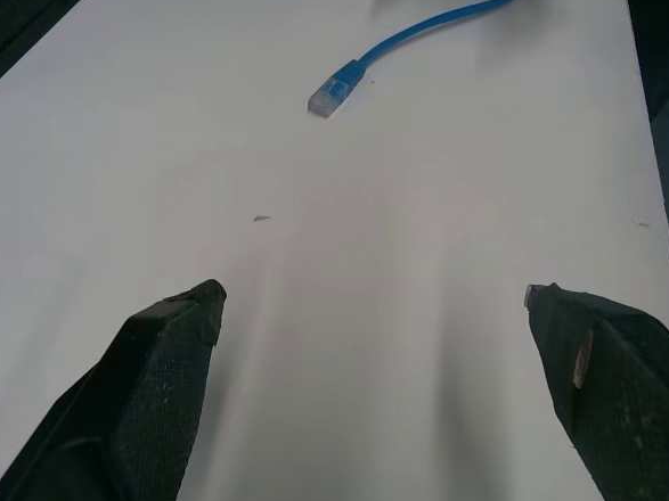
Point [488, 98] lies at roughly 22.9 centimetres from the camera.
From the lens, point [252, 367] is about 15.3 centimetres away.
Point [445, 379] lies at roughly 14.9 centimetres from the camera.
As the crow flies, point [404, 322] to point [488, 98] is 13.5 centimetres.
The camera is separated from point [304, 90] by 23.3 centimetres.
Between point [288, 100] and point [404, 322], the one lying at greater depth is point [288, 100].
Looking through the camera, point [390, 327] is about 16.0 centimetres away.
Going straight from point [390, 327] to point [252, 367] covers 5.0 centimetres.
